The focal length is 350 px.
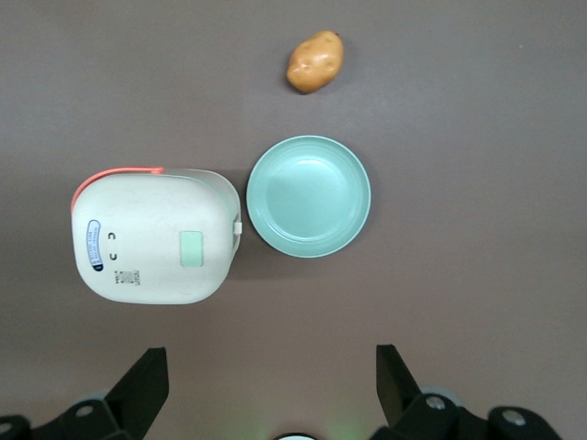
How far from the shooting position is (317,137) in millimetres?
548

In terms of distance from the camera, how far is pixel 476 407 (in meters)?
0.678

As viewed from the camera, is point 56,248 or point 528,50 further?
point 56,248

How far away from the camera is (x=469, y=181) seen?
58.5 centimetres

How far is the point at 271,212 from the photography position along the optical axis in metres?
0.587

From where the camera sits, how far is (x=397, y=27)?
53.4 cm

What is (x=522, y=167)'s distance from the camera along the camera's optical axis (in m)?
0.580

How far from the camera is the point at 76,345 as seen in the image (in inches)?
25.40

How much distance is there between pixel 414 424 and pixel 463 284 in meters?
0.603

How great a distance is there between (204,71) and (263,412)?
62.0 cm

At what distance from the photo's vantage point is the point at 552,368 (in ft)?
2.167

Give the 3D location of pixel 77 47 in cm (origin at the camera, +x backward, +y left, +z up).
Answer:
(-53.8, 33.8, 26.7)

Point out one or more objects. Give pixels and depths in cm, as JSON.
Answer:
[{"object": "cooker", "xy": [157, 235], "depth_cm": 41.0}, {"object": "button", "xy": [191, 248], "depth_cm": 41.5}]

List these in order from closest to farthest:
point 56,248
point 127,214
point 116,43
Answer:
point 127,214, point 116,43, point 56,248

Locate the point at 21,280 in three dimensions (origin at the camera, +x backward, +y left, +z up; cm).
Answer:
(-61.7, 48.7, -10.5)

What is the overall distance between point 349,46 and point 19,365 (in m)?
0.812

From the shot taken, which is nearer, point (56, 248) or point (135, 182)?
point (135, 182)

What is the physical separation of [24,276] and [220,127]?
43.8 centimetres
